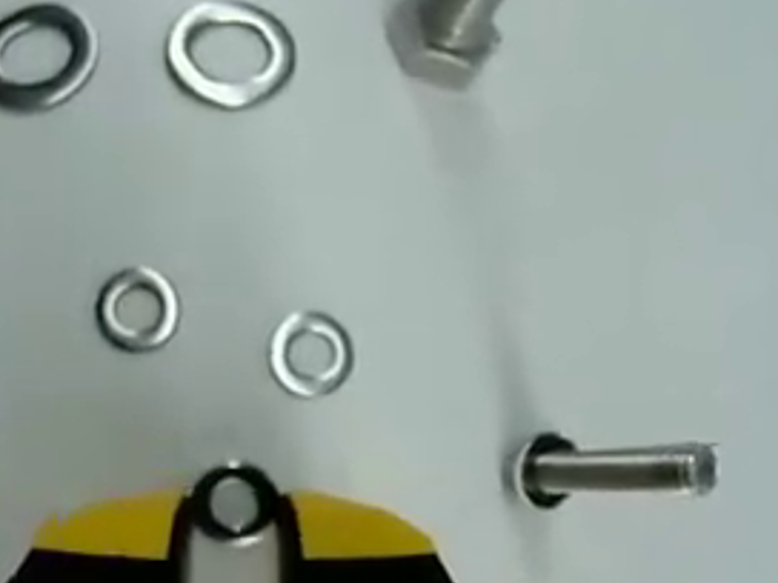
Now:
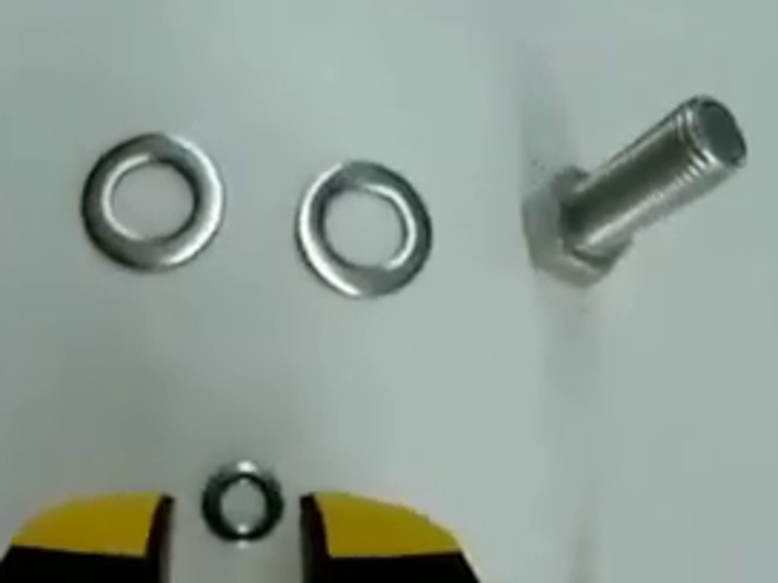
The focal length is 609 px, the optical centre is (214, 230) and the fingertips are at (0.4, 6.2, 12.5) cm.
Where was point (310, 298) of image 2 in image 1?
[185, 115]
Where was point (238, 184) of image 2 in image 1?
[109, 29]
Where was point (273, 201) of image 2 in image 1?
[142, 39]
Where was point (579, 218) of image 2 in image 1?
[435, 15]
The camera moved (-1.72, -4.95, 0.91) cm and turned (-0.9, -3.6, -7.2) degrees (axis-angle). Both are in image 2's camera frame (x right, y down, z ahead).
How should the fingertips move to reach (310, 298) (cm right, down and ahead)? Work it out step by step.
Match in image 1: (185, 115)
Lens distortion: small
With the camera's turn undone = (185, 115) rotated by (0.9, 3.6, 7.2) degrees = (238, 105)
Disparity in y = 105 − 298 = -193 px
Pixels from centre = 105 − 230 = -125 px
Depth = (focal length × move down − pixels from centre × move ahead) ÷ disparity = (609 × (-4.95) − (-125) × 0.91) ÷ (-193) = (-3014.55 − (-113.75)) ÷ (-193) = -2900.8 ÷ (-193) = 15.0 cm
Right of the camera = (x − centre x) × depth ÷ focal length = (310 − 214) × 15.0 ÷ 609 = 2.4 cm
Down from the camera = (y − centre y) × depth ÷ focal length = (298 − 230) × 15.0 ÷ 609 = 1.7 cm
From the fingertips = (right, down, depth) − fingertips = (2.4, 1.7, 15.0) − (0.4, 6.2, 12.5) = (2.0, -4.5, 2.5) cm
Is that point where the fingertips would close? no
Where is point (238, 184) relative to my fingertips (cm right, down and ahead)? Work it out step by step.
Match in image 1: (109, 29)
Lens distortion: small
With the camera's turn undone = (109, 29) rotated by (0.9, 3.6, 7.2) degrees = (174, 11)
Disparity in y = 11 − 184 = -173 px
Pixels from centre = 11 − 230 = -219 px
Depth = (focal length × move down − pixels from centre × move ahead) ÷ disparity = (609 × (-4.95) − (-219) × 0.91) ÷ (-173) = (-3014.55 − (-199.29)) ÷ (-173) = -2815.26 ÷ (-173) = 16.3 cm
Right of the camera = (x − centre x) × depth ÷ focal length = (238 − 214) × 16.3 ÷ 609 = 0.6 cm
Down from the camera = (y − centre y) × depth ÷ focal length = (184 − 230) × 16.3 ÷ 609 = -1.2 cm
From the fingertips = (right, down, depth) − fingertips = (0.6, -1.2, 16.3) − (0.4, 6.2, 12.5) = (0.2, -7.4, 3.8) cm
Is that point where the fingertips would close? no
